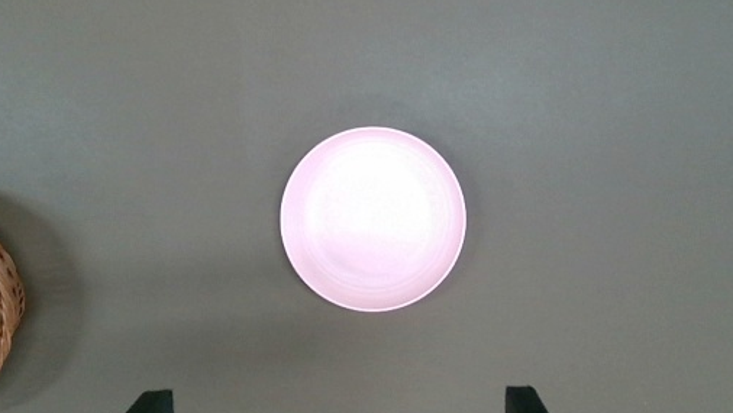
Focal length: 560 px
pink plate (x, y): (371, 218)
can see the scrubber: no
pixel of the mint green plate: not in view
